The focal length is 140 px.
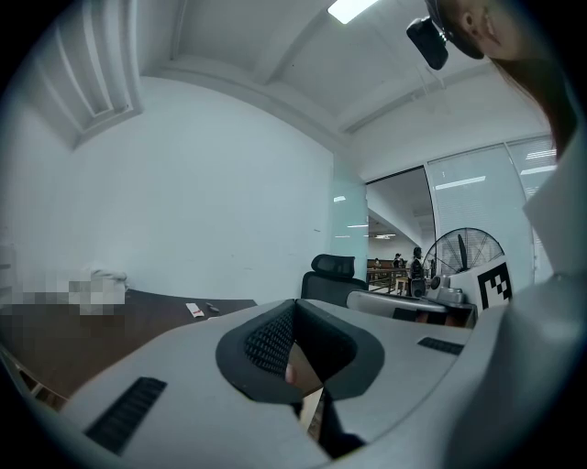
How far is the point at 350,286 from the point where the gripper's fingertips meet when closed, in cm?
96.7

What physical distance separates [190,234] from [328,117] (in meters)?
2.911

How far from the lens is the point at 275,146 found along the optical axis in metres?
1.294

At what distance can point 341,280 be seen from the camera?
0.991 metres

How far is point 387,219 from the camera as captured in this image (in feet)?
10.461

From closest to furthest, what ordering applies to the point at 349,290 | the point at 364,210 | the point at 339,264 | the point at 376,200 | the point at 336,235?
the point at 349,290
the point at 339,264
the point at 336,235
the point at 364,210
the point at 376,200

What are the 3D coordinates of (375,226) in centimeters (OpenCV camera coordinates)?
(264.6, -22.7, 416.9)

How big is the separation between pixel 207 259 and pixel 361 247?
1.878 m

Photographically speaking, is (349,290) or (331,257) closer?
(349,290)

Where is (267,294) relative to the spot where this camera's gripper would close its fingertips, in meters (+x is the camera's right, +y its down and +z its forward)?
(-0.241, 0.470, 1.014)

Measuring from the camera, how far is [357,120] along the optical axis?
2096 mm

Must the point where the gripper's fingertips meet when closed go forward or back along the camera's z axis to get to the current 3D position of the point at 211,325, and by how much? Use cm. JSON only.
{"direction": "back", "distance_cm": 4.4}

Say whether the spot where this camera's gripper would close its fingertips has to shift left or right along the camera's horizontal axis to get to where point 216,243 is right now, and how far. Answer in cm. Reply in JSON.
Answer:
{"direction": "left", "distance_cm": 57.4}

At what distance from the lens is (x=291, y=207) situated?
52.77 inches

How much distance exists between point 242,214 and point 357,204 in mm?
1592

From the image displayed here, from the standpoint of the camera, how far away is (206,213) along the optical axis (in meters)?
0.910

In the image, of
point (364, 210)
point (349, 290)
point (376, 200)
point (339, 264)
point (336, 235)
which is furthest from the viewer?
point (376, 200)

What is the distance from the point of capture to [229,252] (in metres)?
0.984

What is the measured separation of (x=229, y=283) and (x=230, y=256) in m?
0.203

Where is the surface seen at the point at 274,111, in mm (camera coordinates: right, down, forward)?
(-279, -1725, 1570)

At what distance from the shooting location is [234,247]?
1.009 metres

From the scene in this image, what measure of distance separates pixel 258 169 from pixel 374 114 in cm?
274.8

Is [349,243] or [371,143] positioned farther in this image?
[371,143]

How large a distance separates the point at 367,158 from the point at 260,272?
8.669 feet

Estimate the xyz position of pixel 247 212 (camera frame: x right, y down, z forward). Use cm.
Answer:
(-38.4, -17.6, 108.6)

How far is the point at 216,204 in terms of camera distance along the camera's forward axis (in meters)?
0.954

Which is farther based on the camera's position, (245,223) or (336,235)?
(336,235)
